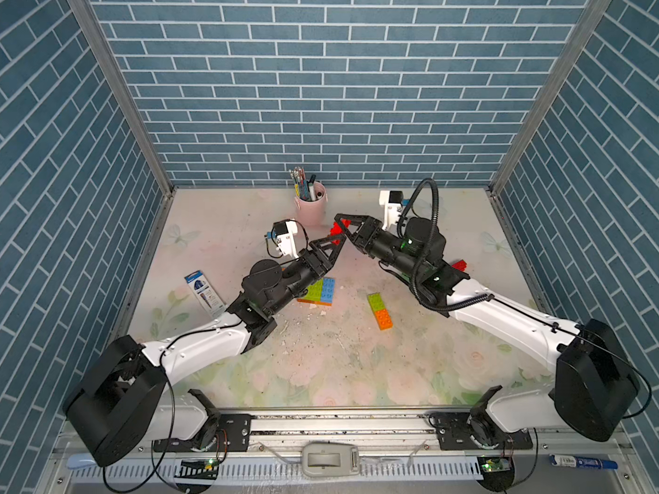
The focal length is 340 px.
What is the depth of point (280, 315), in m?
0.928
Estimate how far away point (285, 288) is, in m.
0.630
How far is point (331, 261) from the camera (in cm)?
66.7
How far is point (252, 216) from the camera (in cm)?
115.5
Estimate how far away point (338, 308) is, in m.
0.945
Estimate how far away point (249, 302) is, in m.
0.662
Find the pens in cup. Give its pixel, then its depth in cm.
(303, 188), 103.6 cm
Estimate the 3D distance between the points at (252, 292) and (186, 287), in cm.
48.2
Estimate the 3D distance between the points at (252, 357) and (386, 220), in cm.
48.7
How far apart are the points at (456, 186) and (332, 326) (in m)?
0.723
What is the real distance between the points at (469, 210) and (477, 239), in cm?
12.8
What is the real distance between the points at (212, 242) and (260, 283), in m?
0.552
